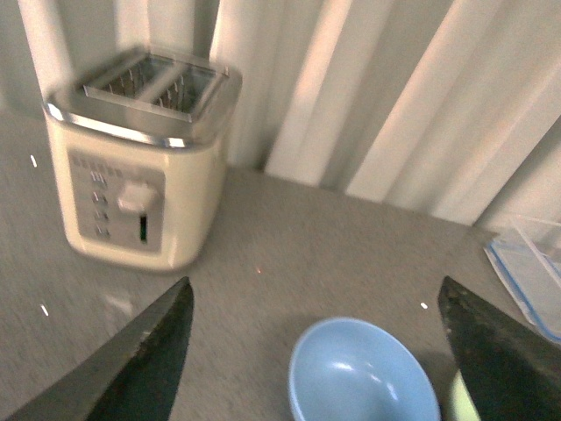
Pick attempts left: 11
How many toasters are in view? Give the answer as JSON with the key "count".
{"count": 1}
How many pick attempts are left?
There are 11 pick attempts left.
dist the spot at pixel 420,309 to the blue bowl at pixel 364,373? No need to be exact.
15 cm.
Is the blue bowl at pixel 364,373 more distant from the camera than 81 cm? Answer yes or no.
No.
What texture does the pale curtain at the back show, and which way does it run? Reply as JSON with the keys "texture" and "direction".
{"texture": "folds", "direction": "up and down"}
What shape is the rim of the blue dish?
Round
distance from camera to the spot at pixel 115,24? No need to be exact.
49 cm.
